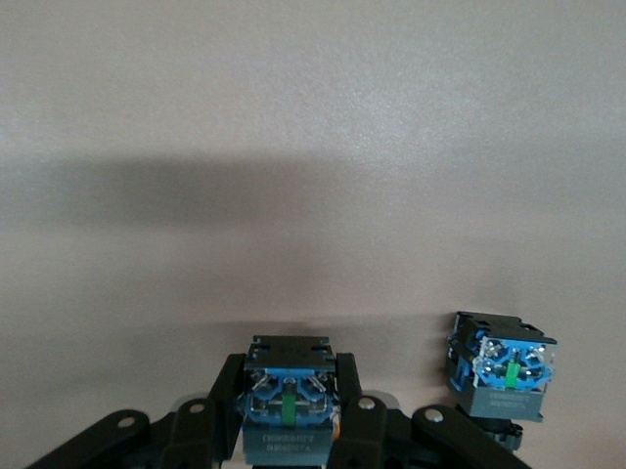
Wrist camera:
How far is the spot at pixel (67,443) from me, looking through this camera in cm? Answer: 9.9 cm
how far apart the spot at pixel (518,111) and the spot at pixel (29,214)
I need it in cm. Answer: 21.3 cm
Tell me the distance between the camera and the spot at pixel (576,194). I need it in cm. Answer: 17.0 cm
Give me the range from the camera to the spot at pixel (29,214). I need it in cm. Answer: 15.9 cm
